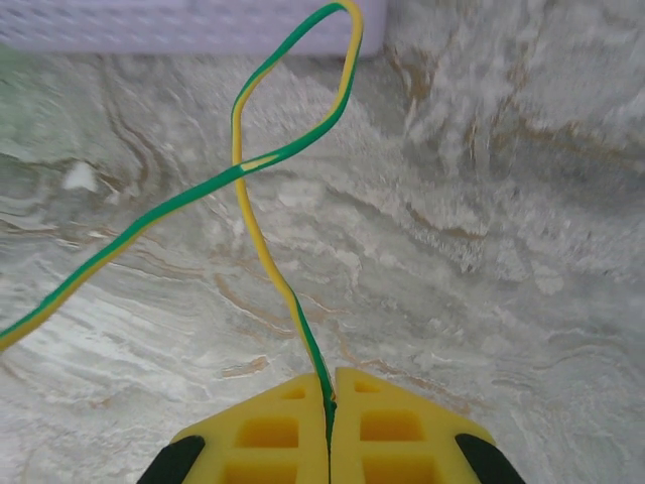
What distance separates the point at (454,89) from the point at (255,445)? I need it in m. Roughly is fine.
0.19 m

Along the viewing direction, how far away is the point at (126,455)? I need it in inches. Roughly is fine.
8 in

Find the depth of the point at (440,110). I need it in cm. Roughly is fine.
20 cm

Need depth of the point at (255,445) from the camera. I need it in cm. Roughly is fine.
7 cm

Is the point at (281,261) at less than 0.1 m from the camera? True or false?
false

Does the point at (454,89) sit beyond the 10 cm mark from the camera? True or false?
true

